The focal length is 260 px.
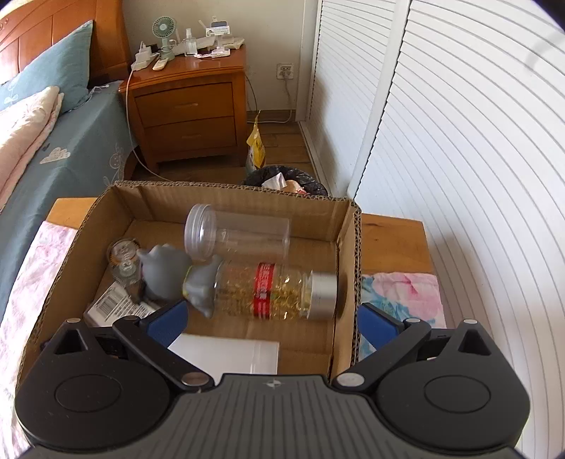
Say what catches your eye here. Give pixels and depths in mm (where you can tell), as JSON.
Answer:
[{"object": "grey toy", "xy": [165, 272], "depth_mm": 197}, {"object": "clear jar", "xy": [236, 233]}, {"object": "box", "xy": [348, 247]}, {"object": "pill bottle", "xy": [278, 295], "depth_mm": 189}]

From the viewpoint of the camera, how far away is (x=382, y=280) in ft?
0.832

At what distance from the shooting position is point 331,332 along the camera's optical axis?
21.3 centimetres

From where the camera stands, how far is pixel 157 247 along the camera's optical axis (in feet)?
0.645

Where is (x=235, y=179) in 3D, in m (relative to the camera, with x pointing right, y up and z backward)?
(-0.162, 0.269, -1.097)

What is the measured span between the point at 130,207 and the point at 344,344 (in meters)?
0.253

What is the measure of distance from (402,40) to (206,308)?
55.3 cm

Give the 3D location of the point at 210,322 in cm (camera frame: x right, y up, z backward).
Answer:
(-5.6, -7.1, -21.9)

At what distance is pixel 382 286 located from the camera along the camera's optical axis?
0.250 m

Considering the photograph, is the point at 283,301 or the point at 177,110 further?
the point at 177,110

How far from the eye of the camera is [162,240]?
0.268m

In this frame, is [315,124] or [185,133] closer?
[185,133]

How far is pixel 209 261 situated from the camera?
0.698ft

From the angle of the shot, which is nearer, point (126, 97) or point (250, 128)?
point (126, 97)

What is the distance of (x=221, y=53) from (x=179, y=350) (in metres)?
1.033

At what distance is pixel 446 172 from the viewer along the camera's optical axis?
33.4 centimetres

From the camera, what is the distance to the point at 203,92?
2.652 feet

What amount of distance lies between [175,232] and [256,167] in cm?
63.8
